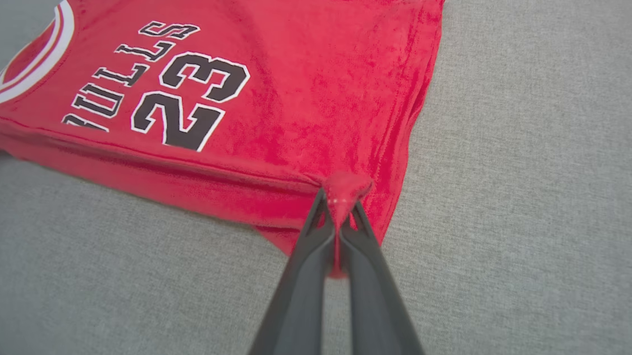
**Where in the image can you see the garment? Write absent for anything that's not in the picture.**
[283, 85]

